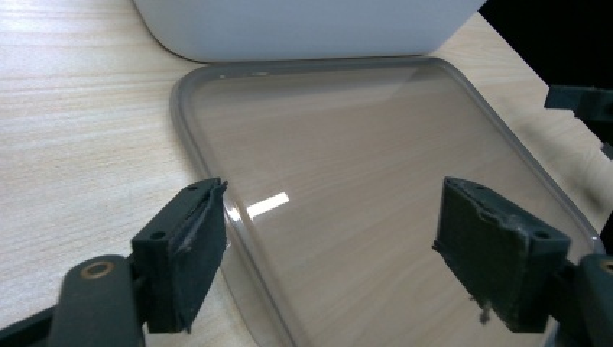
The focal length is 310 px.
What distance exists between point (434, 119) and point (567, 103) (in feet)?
0.513

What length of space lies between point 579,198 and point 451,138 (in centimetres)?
18.5

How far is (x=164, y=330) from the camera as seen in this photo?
0.222 feet

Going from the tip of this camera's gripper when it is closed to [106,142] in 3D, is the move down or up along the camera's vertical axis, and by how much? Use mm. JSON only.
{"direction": "up", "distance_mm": 21}

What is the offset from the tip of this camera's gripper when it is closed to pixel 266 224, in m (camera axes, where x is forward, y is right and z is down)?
(0.034, -0.028, 0.017)

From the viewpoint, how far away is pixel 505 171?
28.9 centimetres

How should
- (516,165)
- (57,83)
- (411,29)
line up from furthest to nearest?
(516,165) > (411,29) > (57,83)

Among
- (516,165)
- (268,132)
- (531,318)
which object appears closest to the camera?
(531,318)

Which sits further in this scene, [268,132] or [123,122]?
[268,132]

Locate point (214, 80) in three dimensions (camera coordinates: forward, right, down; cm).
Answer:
(18.0, -5.3, -5.4)

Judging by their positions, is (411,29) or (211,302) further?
(411,29)

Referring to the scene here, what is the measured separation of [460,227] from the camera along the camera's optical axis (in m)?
0.086

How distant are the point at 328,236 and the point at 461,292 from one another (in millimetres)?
90

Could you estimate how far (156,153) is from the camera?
0.464 ft

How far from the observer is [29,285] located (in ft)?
0.323

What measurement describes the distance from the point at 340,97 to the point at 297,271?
13.5 centimetres

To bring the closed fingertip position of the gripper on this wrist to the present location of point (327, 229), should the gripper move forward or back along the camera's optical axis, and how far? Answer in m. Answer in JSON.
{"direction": "forward", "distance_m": 0.049}

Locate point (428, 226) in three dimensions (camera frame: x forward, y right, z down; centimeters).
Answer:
(20.0, 7.8, 3.4)

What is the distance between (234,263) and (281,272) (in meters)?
0.021

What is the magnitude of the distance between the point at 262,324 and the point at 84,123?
4.44 inches

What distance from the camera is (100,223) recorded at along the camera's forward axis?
0.383 ft

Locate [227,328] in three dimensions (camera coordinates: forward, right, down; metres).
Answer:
(0.118, -0.030, 0.058)

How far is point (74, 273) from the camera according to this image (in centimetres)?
6.1

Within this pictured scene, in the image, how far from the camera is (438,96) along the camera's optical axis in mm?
307

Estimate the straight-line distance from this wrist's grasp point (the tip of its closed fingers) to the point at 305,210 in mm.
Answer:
51

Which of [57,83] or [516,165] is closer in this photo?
[57,83]

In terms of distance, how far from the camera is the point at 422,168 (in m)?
0.230
